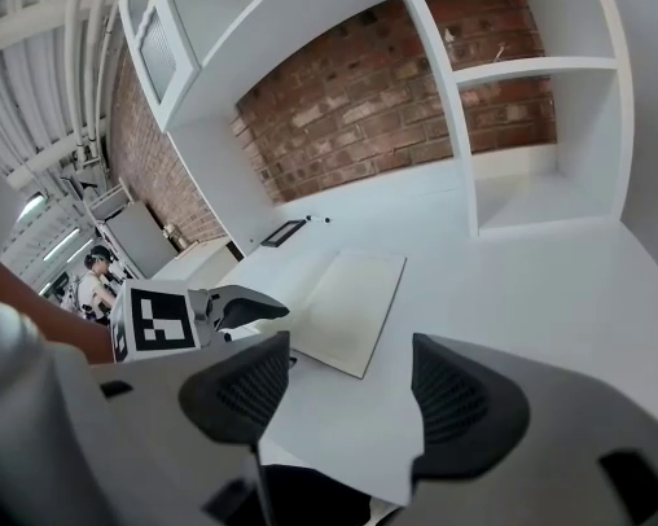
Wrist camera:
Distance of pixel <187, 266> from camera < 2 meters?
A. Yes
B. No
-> A
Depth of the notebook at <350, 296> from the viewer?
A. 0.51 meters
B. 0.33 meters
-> B
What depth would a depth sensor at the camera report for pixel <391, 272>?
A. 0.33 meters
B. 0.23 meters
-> A
